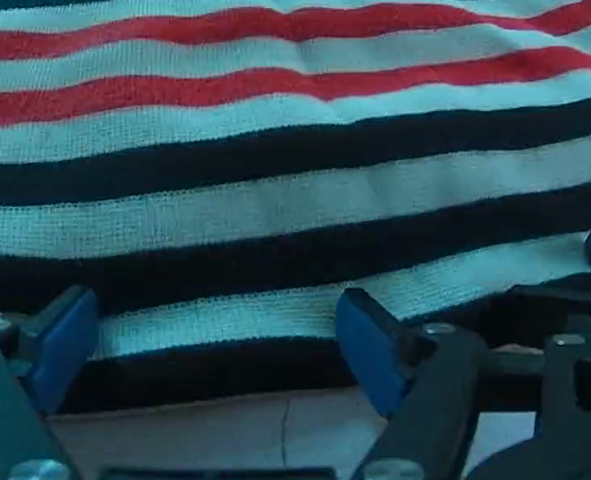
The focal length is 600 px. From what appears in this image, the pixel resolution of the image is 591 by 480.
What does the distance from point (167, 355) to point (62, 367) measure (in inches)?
1.51

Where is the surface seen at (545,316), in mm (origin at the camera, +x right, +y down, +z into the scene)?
(68, 22, 152)

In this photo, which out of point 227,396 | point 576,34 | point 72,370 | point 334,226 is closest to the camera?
point 72,370

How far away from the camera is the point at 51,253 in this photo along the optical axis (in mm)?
153

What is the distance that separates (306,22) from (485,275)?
0.394ft

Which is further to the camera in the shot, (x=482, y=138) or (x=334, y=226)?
(x=482, y=138)

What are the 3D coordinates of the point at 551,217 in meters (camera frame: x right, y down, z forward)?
(0.087, -0.006, 0.190)

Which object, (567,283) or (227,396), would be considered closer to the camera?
(227,396)

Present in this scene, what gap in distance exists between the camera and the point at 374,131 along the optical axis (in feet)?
0.626

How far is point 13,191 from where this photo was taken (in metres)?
0.162

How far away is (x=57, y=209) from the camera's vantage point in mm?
161

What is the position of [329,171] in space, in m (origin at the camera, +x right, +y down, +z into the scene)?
(0.010, -0.020, 0.180)

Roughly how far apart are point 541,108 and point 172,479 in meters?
0.202

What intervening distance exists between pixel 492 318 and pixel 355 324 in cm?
5.0

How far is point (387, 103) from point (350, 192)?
0.138 ft

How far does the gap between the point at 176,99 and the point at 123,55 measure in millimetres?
30

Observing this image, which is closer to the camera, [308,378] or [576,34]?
[308,378]

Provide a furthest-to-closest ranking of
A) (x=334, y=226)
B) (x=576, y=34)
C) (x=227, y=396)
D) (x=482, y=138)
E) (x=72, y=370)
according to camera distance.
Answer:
(x=576, y=34) → (x=482, y=138) → (x=334, y=226) → (x=227, y=396) → (x=72, y=370)

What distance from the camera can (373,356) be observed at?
0.120 meters

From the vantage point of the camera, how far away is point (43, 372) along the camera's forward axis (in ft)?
0.330

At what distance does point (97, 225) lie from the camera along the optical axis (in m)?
0.160

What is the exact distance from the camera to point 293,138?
0.606 feet

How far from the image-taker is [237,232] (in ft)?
0.547
